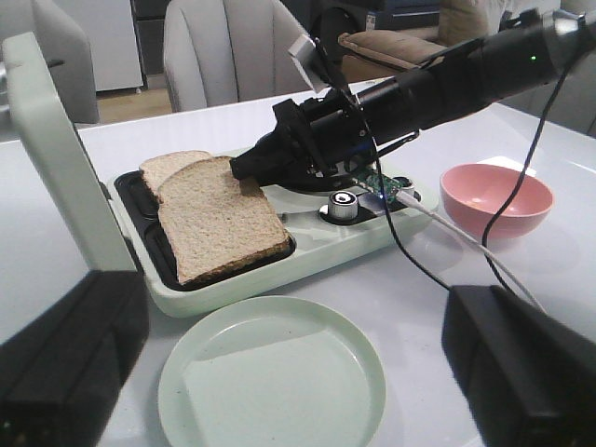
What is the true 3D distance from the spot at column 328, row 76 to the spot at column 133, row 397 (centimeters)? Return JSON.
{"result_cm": 33.0}
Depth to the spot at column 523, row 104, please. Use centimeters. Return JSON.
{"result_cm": 103.9}
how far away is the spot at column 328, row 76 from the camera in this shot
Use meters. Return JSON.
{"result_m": 0.437}
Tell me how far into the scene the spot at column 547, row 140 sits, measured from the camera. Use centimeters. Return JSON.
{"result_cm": 84.6}
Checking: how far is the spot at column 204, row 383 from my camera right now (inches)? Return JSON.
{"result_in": 15.2}
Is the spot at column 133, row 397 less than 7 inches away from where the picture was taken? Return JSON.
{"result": false}
